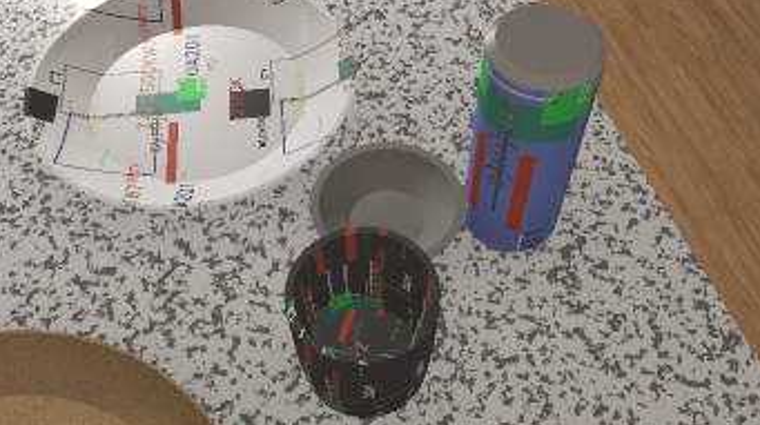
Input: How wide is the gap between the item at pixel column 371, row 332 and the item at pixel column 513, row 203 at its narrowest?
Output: about 2.3 inches
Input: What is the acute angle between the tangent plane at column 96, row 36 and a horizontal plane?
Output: about 32 deg
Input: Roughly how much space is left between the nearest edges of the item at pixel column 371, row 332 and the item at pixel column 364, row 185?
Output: about 0.3 inches
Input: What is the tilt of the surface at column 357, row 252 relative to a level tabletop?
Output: about 89 deg
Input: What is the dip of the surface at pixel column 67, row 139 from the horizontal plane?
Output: about 31 deg
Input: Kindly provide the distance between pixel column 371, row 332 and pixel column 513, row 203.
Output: about 3.8 inches
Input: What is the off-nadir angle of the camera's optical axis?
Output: about 35 deg
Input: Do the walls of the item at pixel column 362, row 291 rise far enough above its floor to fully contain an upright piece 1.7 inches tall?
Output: yes
